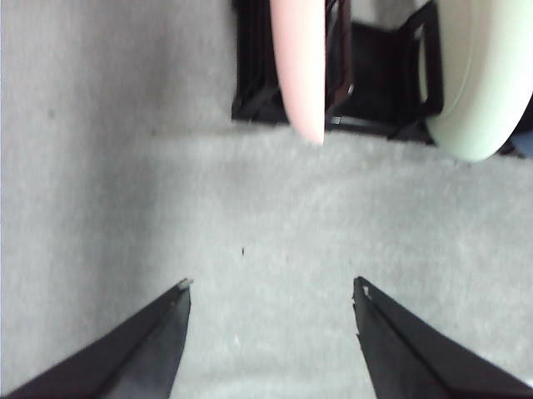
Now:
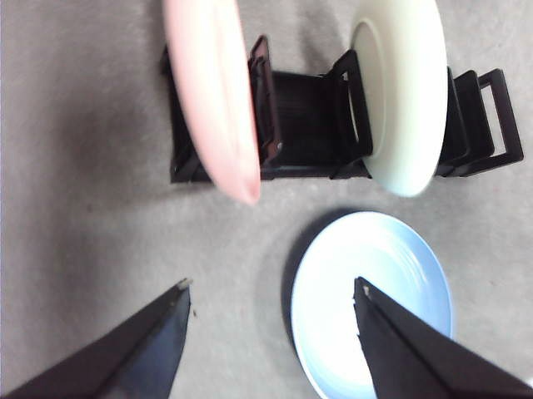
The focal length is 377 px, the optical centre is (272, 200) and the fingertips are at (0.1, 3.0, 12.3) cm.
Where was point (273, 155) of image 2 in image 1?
[340, 100]
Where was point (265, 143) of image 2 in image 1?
[330, 89]
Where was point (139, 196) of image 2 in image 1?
[201, 128]
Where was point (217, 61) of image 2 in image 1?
out of view
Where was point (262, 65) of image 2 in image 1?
[340, 4]
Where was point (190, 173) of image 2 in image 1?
[252, 111]
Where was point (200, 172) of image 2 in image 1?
[262, 112]
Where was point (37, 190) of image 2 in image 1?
[105, 106]
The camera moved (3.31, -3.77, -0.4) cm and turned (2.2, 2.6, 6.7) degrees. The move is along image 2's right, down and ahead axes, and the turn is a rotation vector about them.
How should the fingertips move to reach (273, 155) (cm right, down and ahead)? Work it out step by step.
Same point in image 1: (340, 100)
Lens distortion: small
Without the rotation = (340, 100) rotated by (-2.2, -2.6, -6.7) degrees = (311, 110)
Parallax in y = 110 − 155 = -45 px
Pixels from centre = 110 − 200 = -90 px
Depth = (focal length × move down − pixels from centre × move ahead) ÷ parallax = (377 × (-3.77) − (-90) × (-0.4)) ÷ (-45) = (-1421.29 − 36) ÷ (-45) = -1457.29 ÷ (-45) = 32.4 cm
Right of the camera = (x − centre x) × depth ÷ focal length = (273 − 272) × 32.4 ÷ 377 = 0.1 cm
Down from the camera = (y − centre y) × depth ÷ focal length = (155 − 200) × 32.4 ÷ 377 = -3.9 cm
Offset = (right, down, depth) − fingertips = (0.1, -3.9, 32.4) − (0.1, 3.0, 12.3) = (0.0, -6.9, 20.1) cm
Between the fingers? no
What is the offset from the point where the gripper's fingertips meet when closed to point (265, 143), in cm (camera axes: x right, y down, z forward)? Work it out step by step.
Same point in image 1: (330, 89)
Lens distortion: small
Without the rotation = (330, 89) rotated by (-2.2, -2.6, -6.7) degrees = (300, 100)
Parallax in y = 100 − 143 = -43 px
Pixels from centre = 100 − 200 = -100 px
Depth = (focal length × move down − pixels from centre × move ahead) ÷ parallax = (377 × (-3.77) − (-100) × (-0.4)) ÷ (-43) = (-1421.29 − 40) ÷ (-43) = -1461.29 ÷ (-43) = 34.0 cm
Right of the camera = (x − centre x) × depth ÷ focal length = (265 − 272) × 34.0 ÷ 377 = -0.6 cm
Down from the camera = (y − centre y) × depth ÷ focal length = (143 − 200) × 34.0 ÷ 377 = -5.1 cm
Offset = (right, down, depth) − fingertips = (-0.6, -5.1, 34.0) − (0.1, 3.0, 12.3) = (-0.7, -8.1, 21.7) cm
Between the fingers? no
